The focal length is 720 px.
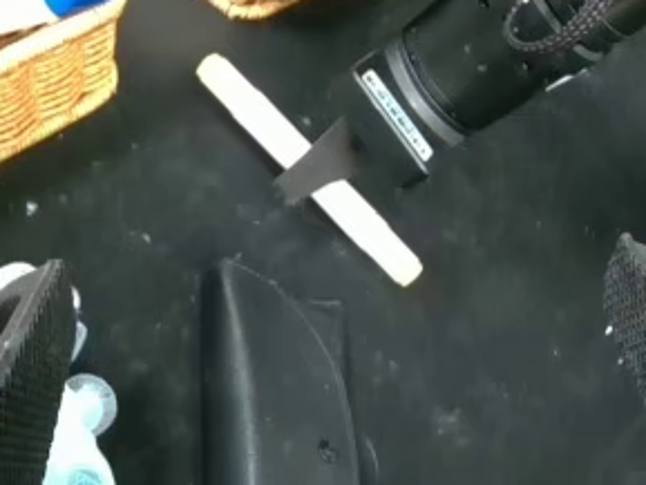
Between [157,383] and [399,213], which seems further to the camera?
[399,213]

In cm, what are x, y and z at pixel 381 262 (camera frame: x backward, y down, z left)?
(-38.3, 1.1, -3.0)

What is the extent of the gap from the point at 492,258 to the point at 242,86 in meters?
0.169

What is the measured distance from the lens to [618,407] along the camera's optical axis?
385 mm

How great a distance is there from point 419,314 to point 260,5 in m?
0.210

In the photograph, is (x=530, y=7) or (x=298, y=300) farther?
(x=298, y=300)

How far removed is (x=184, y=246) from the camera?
0.359m

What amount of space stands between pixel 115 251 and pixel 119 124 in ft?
0.252

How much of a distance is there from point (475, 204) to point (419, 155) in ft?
0.495

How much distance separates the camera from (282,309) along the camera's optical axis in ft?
1.055

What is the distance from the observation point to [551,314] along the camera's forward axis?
404mm

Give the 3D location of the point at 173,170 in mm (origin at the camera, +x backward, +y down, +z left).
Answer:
(-379, -37, 79)

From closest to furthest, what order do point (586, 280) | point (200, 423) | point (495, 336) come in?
point (200, 423)
point (495, 336)
point (586, 280)

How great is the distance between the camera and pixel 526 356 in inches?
15.16

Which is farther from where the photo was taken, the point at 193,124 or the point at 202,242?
the point at 193,124

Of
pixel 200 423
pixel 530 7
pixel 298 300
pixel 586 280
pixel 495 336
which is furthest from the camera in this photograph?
pixel 586 280

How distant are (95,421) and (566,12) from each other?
8.79 inches

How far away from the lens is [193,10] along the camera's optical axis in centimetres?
43.7

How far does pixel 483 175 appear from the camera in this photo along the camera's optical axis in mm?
440

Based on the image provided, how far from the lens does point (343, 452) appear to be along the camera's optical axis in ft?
0.984

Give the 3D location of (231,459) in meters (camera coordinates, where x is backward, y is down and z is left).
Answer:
(-0.282, 0.087, 0.037)

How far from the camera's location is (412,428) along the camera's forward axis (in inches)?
13.59

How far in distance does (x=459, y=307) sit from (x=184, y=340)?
0.148m
